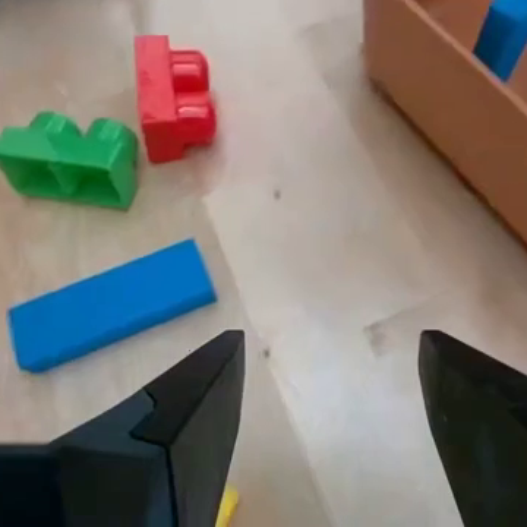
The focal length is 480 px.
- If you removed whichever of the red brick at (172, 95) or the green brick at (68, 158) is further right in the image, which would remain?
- the green brick
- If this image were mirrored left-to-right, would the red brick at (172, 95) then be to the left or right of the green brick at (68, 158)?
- left
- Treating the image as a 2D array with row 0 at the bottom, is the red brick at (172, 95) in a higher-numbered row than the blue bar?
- yes
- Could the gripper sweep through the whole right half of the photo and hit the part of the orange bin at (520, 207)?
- yes
